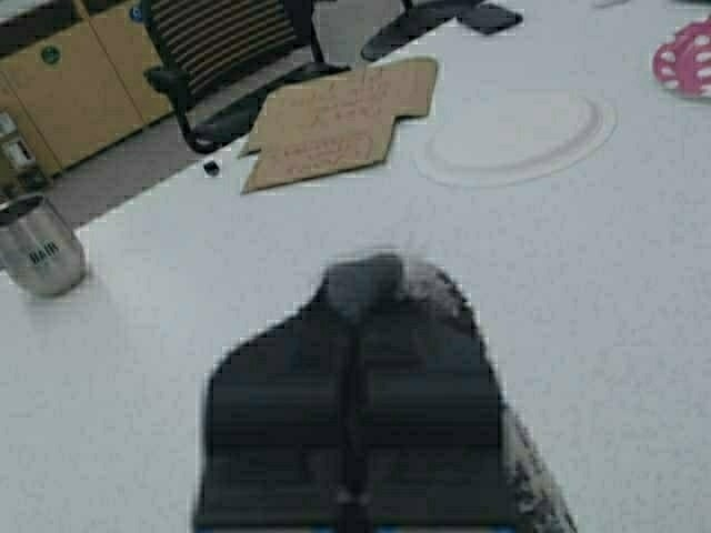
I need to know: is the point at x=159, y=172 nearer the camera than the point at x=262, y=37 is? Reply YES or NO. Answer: NO
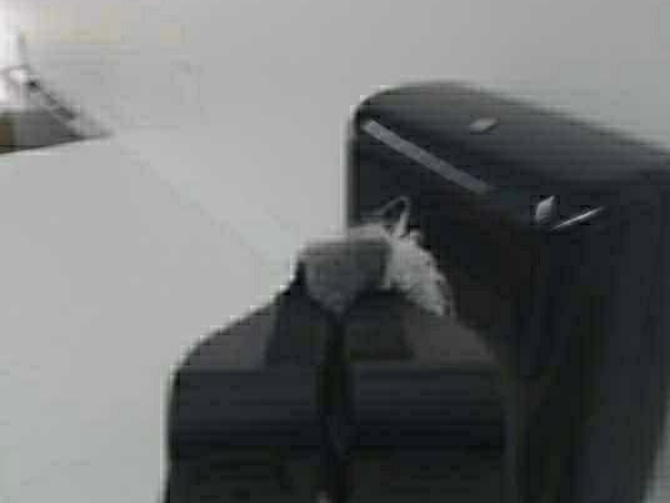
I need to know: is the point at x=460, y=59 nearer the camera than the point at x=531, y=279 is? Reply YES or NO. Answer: NO
